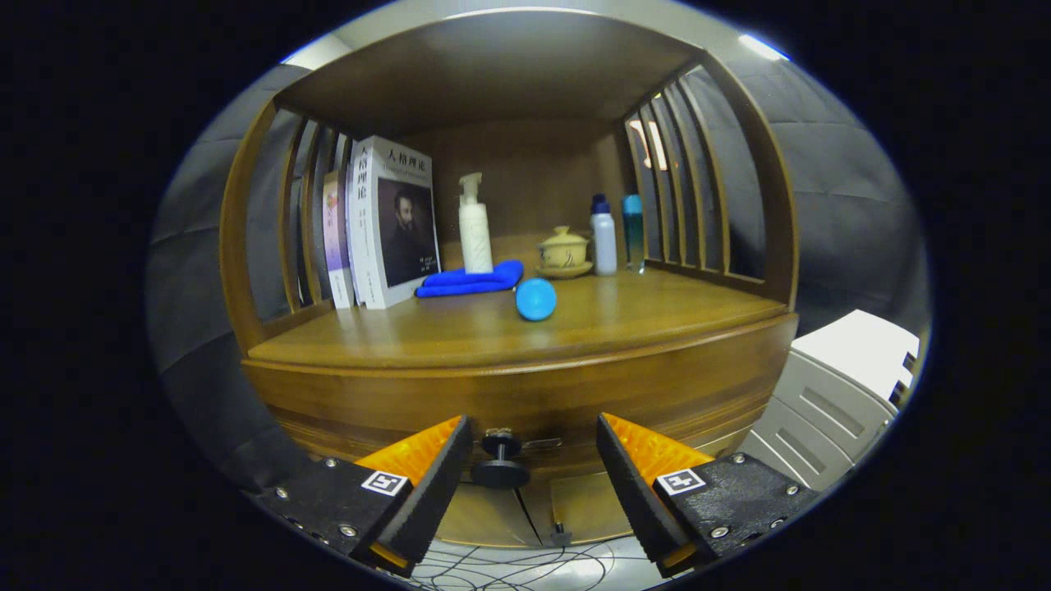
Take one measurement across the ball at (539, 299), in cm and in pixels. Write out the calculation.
Real size: about 3.1 cm
Edge pixels: (515, 299), (556, 299)
Size in the image = 556 - 515 = 41 px
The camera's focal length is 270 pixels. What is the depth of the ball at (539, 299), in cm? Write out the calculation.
Distance from the camera = focal length * real size / size in the image = 270 * 3.1 / 41 = 20.4 cm
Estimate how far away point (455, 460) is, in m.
0.106
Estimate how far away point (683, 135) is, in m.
0.241
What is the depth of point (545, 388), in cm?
15.2
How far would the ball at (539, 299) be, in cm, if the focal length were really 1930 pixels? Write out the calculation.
Distance from the camera = focal length * real size / size in the image = 1930 * 3.1 / 41 = 145.9 cm
